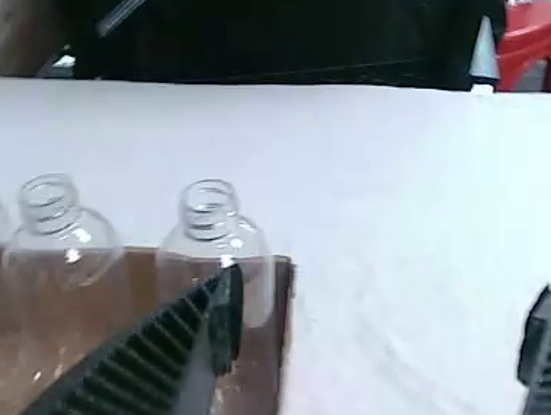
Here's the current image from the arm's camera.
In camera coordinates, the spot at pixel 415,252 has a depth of 35.3 centimeters.
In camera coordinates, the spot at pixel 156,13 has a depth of 60.9 centimeters.
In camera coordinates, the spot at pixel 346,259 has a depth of 35.3 centimeters.
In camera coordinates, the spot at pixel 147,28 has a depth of 62.1 centimeters.
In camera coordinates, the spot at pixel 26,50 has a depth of 135.0 centimeters.
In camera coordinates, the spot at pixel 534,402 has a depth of 9.1 centimeters.
